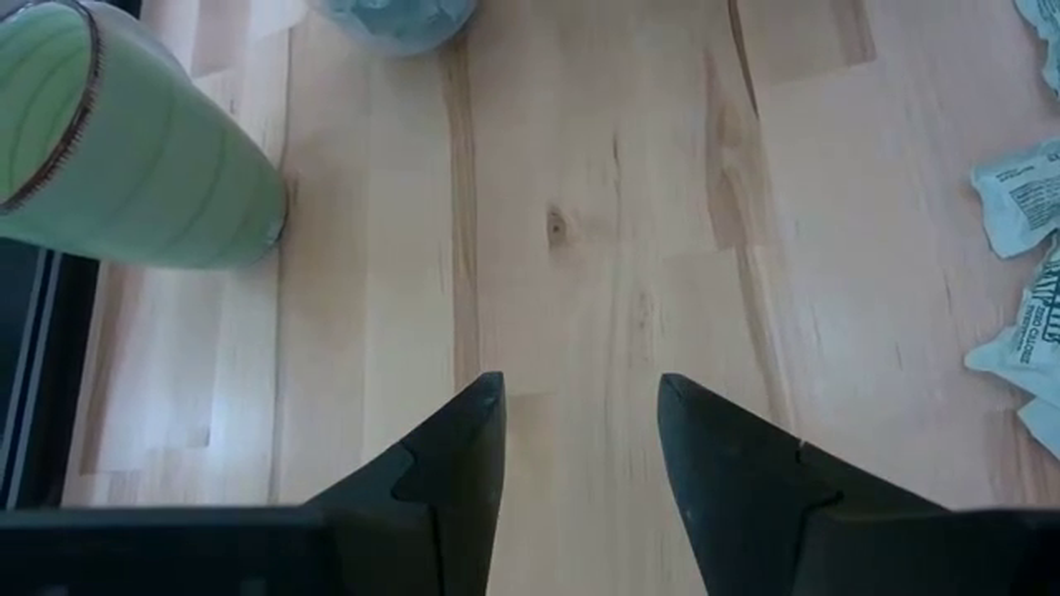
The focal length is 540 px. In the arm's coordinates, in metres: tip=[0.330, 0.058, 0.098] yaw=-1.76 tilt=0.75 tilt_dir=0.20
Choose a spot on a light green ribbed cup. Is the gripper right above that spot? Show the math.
Light green ribbed cup: at (141, 184)
Spot straight below the gripper: (650, 438)
Error right in the picture ≈ -0.164 m
Error up in the picture ≈ 0.087 m
Picture right, in the arm's axes = (cos(yaw), sin(yaw)) = (cos(-1.76), sin(-1.76)) = (-0.188, -0.982)
Picture up, in the arm's axes = (-sin(yaw), cos(yaw)) = (0.982, -0.188)
Move = error right × picture right + error up × picture up = -0.164 × (-0.188, -0.982) + 0.087 × (0.982, -0.188) = (0.116, 0.145) m
Goal = tip + move = (0.330, 0.058) + (0.116, 0.145) = (0.446, 0.203) m
Length of the move = √(0.116² + 0.145²) = 0.186 m
Lined up (within 0.02 m)? 0.186 ≥ 0.02, so no
